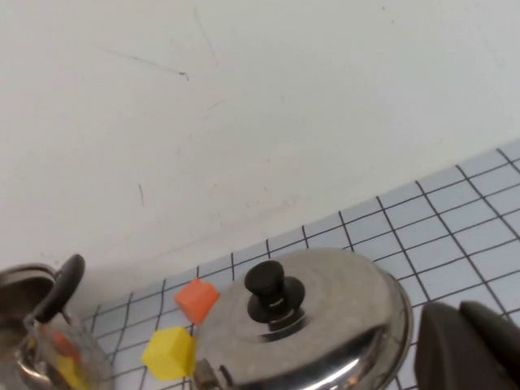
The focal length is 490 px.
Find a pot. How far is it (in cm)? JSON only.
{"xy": [314, 318], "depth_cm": 41.4}
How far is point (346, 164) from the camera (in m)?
0.58
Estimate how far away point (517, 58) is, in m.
0.53
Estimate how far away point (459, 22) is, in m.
0.51
